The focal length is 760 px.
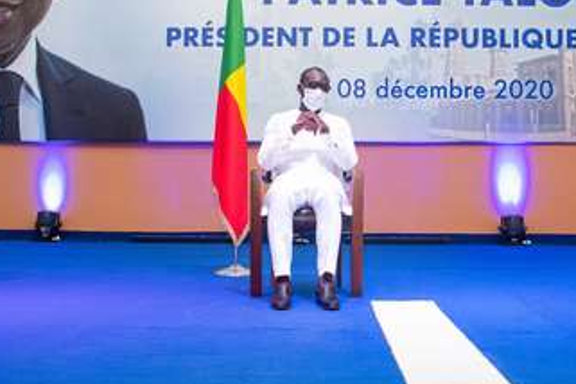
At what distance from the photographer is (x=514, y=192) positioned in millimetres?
6313

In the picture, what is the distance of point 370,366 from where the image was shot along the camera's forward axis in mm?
2349

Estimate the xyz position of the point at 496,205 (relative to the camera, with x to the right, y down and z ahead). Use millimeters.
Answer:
(1762, 114, 6332)

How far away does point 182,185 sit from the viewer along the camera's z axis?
6462mm

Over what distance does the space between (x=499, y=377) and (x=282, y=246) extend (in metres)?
1.55

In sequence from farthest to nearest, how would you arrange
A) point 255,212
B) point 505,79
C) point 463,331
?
point 505,79, point 255,212, point 463,331

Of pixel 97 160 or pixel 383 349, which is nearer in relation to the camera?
pixel 383 349

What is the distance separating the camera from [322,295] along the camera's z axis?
341 cm

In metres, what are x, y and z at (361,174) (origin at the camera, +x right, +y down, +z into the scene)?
(0.37, -0.09, 3.80)

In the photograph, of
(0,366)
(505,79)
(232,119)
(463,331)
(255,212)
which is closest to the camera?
(0,366)

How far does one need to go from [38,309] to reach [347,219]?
1.55 metres

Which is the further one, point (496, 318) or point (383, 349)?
point (496, 318)

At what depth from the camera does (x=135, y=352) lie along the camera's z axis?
2557mm

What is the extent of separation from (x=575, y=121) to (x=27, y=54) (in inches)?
181

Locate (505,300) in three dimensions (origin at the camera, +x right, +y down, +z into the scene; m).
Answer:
(1.05, 0.52, 3.61)

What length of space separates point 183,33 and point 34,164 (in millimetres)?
1687

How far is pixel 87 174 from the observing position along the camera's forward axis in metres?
6.49

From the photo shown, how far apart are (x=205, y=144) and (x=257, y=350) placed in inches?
157

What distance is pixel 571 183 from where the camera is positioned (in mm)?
6285

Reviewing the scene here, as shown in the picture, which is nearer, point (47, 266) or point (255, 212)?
point (255, 212)

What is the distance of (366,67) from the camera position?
626 centimetres

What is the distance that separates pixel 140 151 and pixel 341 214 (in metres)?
3.16

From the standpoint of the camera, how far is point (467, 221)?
6359 millimetres
